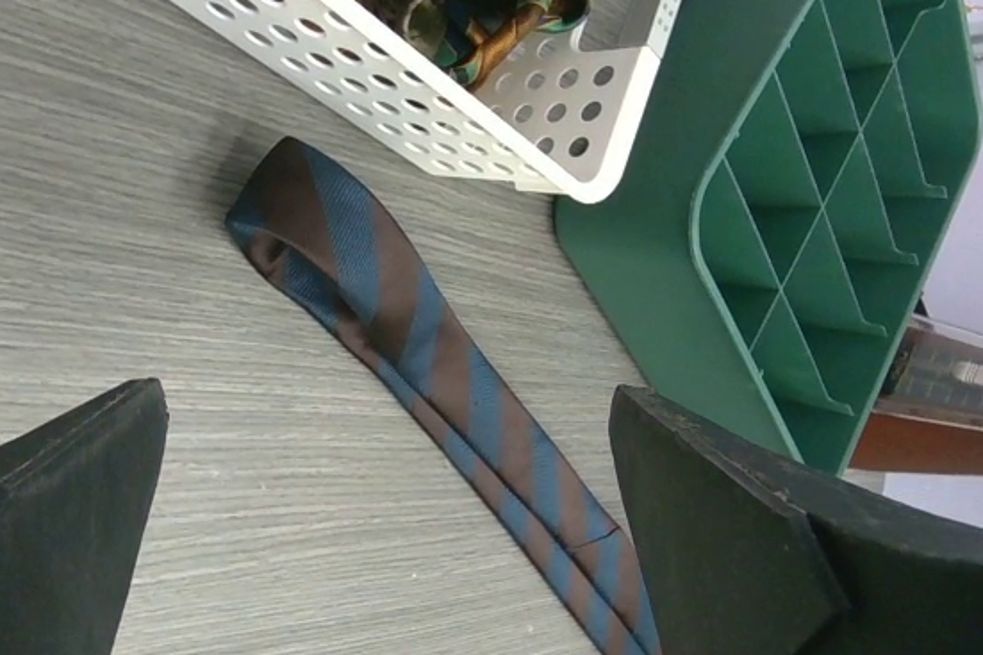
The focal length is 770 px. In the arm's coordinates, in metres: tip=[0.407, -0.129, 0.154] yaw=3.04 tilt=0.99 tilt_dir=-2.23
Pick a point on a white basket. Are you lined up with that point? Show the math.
White basket: at (348, 52)
Spot straight below the gripper: (125, 327)
Error right in the picture ≈ 0.048 m
Error up in the picture ≈ 0.084 m
Picture right, in the arm's axes = (cos(yaw), sin(yaw)) = (cos(3.04), sin(3.04)) = (-0.995, 0.101)
Picture up, in the arm's axes = (-sin(yaw), cos(yaw)) = (-0.101, -0.995)
Move = error right * picture right + error up * picture up = 0.048 * (-0.995, 0.101) + 0.084 * (-0.101, -0.995) = (-0.056, -0.079) m
Target = tip + move = (0.407, -0.129) + (-0.056, -0.079) = (0.351, -0.208) m
Length of the move = sqrt((-0.056)^2 + (-0.079)^2) = 0.097 m
Lined up (within 0.02 m)? 0.097 >= 0.02, so no
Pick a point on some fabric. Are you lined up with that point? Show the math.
Fabric: at (322, 240)
Spot straight below the gripper: (125, 327)
Error right in the picture ≈ 0.050 m
Error up in the picture ≈ 0.028 m
Picture right, in the arm's axes = (cos(yaw), sin(yaw)) = (cos(3.04), sin(3.04)) = (-0.995, 0.101)
Picture up, in the arm's axes = (-sin(yaw), cos(yaw)) = (-0.101, -0.995)
Move = error right * picture right + error up * picture up = 0.050 * (-0.995, 0.101) + 0.028 * (-0.101, -0.995) = (-0.053, -0.023) m
Target = tip + move = (0.407, -0.129) + (-0.053, -0.023) = (0.354, -0.152) m
Length of the move = sqrt((-0.053)^2 + (-0.023)^2) = 0.058 m
Lined up (within 0.02 m)? 0.058 >= 0.02, so no
